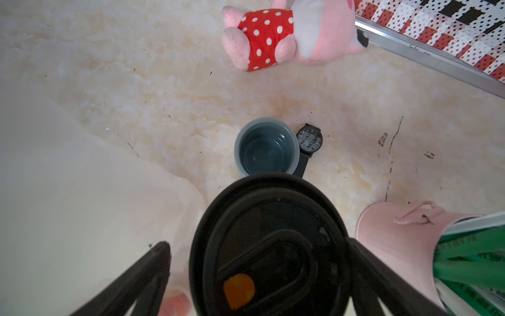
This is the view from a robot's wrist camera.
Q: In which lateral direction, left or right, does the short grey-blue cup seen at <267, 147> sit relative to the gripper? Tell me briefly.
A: right
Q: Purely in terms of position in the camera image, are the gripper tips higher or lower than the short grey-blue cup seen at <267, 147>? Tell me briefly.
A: In the camera image, the gripper tips appear lower than the short grey-blue cup seen at <267, 147>.
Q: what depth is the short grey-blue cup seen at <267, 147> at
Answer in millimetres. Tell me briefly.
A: About 265 mm from the camera.
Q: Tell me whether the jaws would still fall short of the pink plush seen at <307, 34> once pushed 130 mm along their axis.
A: Yep
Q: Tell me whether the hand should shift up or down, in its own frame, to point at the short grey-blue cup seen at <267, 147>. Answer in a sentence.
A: Move down.
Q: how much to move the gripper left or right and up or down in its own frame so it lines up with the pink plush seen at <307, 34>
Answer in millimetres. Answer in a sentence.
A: You'd move 67 mm right and 116 mm up.
